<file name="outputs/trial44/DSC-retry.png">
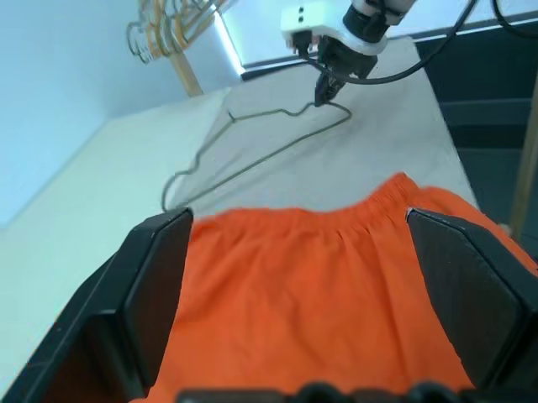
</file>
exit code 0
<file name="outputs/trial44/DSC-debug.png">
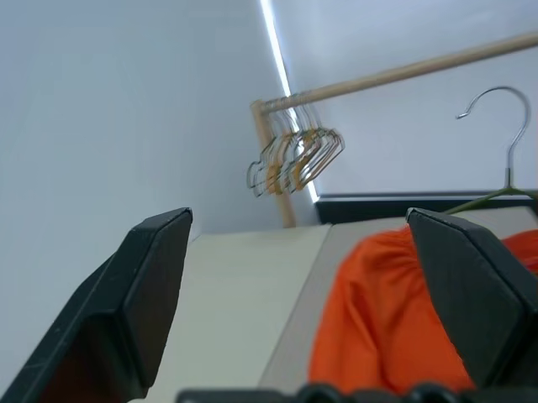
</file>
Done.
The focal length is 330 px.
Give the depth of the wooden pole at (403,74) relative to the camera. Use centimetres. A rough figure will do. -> 67
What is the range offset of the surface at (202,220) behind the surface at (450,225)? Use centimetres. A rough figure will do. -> 84
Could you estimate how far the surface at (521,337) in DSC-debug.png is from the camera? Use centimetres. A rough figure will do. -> 6
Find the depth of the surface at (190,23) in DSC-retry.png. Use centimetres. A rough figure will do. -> 68
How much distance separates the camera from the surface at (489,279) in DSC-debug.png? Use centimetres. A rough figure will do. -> 7
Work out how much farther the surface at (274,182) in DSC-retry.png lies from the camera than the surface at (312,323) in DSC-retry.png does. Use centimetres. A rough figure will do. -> 18
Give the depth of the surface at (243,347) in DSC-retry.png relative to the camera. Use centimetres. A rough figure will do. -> 27
